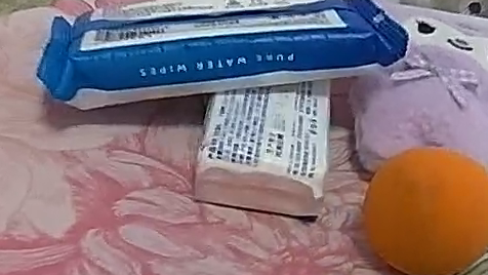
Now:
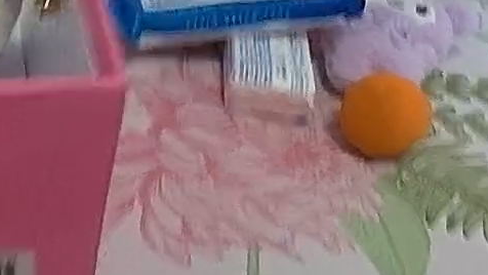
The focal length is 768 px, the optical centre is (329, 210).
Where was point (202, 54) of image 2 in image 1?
[177, 118]
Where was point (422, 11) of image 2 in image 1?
out of view
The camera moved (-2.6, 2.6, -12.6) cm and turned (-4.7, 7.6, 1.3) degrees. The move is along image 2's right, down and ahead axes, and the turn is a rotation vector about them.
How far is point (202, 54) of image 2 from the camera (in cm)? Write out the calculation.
Same point in image 1: (177, 118)
Lens distortion: small
With the camera's turn undone = (177, 118) rotated by (4.7, -7.6, -1.3) degrees = (62, 53)
Disparity in x = 62 - 202 = -140 px
Pixels from centre = 62 - 329 = -267 px
Depth = (focal length * move right - pixels from centre * move ahead) / disparity = (768 * (-2.6) - (-267) * (-12.6)) / (-140) = (-1996.8 - 3364.2) / (-140) = -5361 / (-140) = 38.3 cm
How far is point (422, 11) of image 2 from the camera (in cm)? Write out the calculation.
Same point in image 1: out of view, so can't triangulate
Depth ~ 43.1 cm
